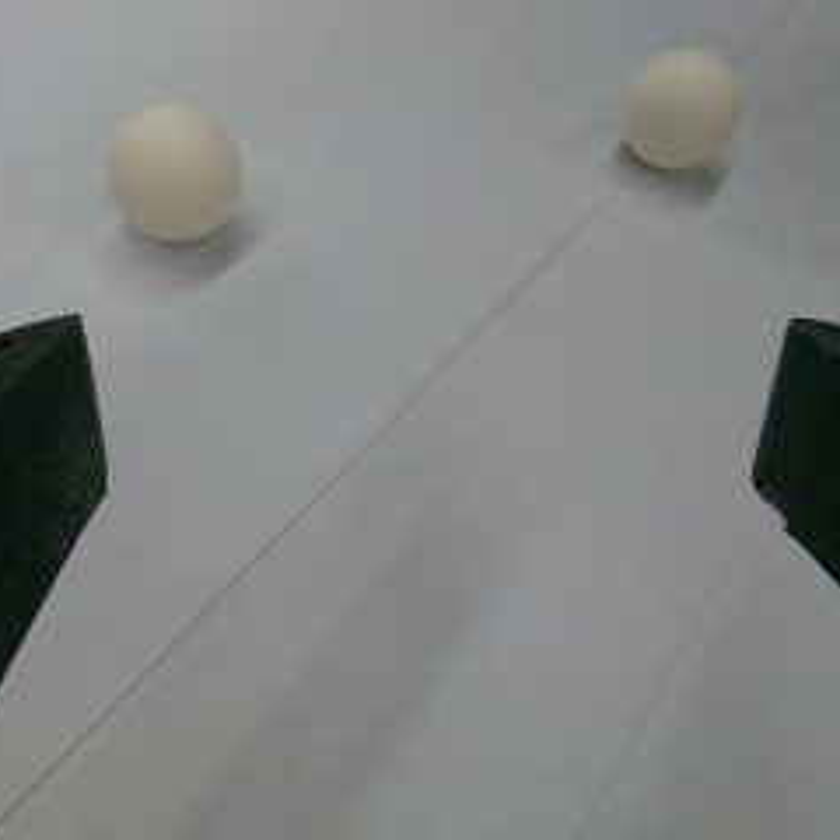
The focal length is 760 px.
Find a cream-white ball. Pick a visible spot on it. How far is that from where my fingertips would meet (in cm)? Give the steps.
Where the fingertips would meet: at (414, 387), depth ~ 10.8 cm
Cream-white ball: at (173, 159), depth ~ 21.6 cm
Ahead = object depth - fingertip depth = 21.6 - 10.8 = 10.8 cm
Right of the fingertips ~ -6.4 cm
Down from the fingertips ~ -7.0 cm
Straight-line distance = sqrt(ahead**2 + right**2 + down**2) = sqrt(10.8**2 + (-6.4)**2 + (-7.0)**2) = 14.4 cm
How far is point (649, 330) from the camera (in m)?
0.236
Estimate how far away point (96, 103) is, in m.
0.276
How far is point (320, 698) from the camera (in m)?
0.165
